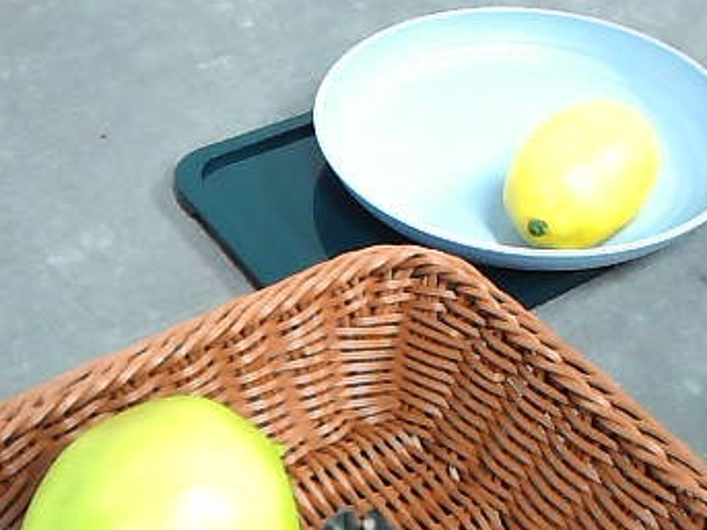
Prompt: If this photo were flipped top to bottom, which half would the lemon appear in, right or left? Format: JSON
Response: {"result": "right"}

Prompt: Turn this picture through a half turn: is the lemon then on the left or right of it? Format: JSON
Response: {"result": "left"}

